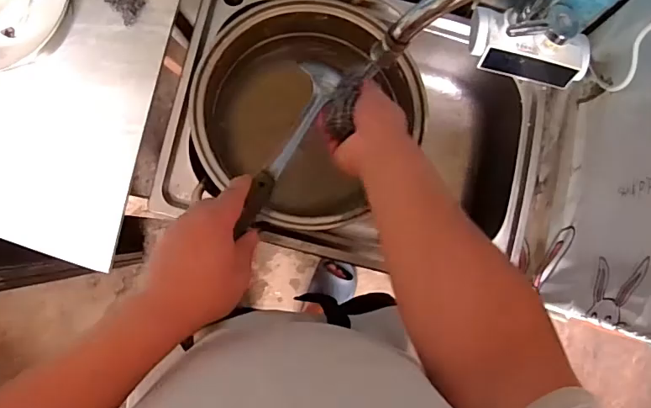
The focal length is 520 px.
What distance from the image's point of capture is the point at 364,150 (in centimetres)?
50.8

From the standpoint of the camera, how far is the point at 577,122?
0.69 meters

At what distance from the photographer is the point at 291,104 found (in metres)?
0.74

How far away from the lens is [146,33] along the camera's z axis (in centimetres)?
64.4

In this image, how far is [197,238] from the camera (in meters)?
0.40

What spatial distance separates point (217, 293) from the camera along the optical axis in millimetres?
392

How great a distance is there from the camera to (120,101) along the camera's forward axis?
63.7 cm

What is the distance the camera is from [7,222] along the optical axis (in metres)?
0.63

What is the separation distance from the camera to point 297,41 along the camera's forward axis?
0.75m
